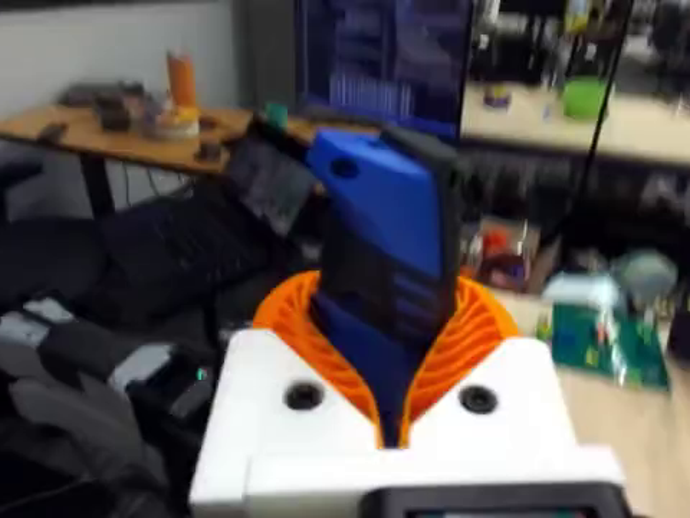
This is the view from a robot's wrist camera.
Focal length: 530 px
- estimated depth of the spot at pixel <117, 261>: 101cm
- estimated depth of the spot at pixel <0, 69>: 210cm
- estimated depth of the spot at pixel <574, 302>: 89cm
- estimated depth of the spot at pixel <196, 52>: 304cm
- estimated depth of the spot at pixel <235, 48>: 333cm
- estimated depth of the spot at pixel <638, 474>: 58cm
